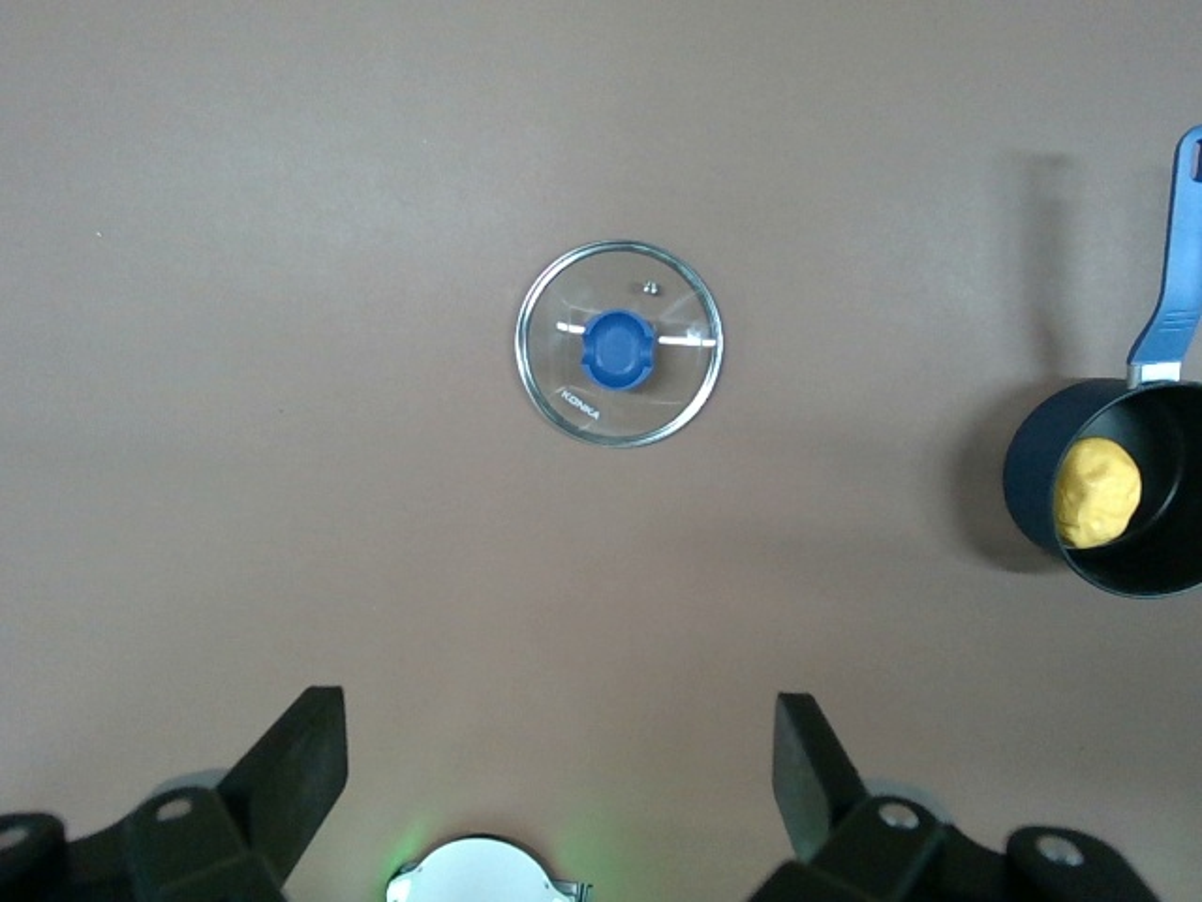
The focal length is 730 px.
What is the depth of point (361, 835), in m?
0.72
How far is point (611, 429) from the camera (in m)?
0.63
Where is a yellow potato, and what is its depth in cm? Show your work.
Pixel: (1099, 483)
Opposite edges: (1097, 438), (1097, 545)
Size in pixels = 545 − 438 = 107 px
Real size ≈ 8.8 cm
Distance from the camera = focal length × real size ÷ size in pixels = 730 × 8.8 ÷ 107 = 60.0 cm
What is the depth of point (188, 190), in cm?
59.6
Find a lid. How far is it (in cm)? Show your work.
Pixel: (620, 327)
Opposite edges: (515, 343), (722, 343)
Size in pixels = 722 − 515 = 207 px
Real size ≈ 17.3 cm
Distance from the camera = focal length × real size ÷ size in pixels = 730 × 17.3 ÷ 207 = 61.0 cm
